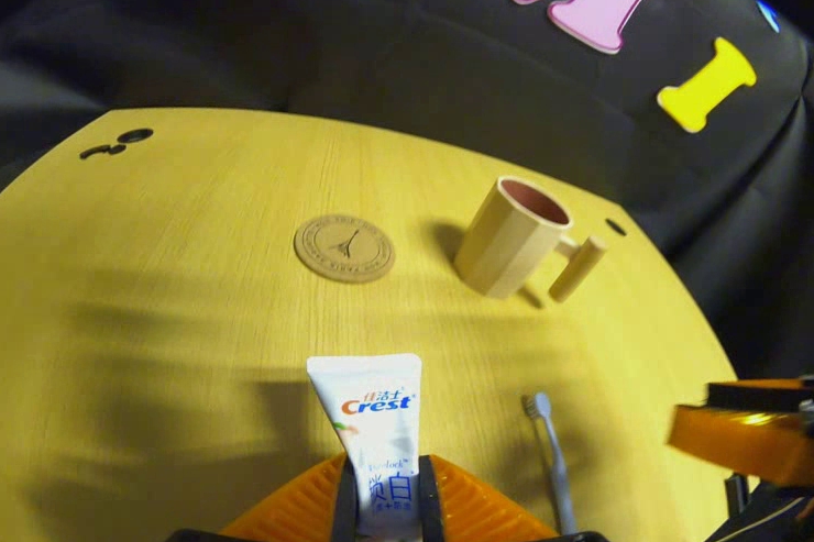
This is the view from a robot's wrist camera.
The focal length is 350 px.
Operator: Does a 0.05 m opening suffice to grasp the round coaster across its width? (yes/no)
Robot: no
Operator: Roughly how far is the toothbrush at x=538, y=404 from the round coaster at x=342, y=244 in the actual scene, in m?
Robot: 0.237 m
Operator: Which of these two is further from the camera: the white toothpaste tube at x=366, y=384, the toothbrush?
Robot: the toothbrush
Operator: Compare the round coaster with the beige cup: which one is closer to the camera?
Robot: the beige cup
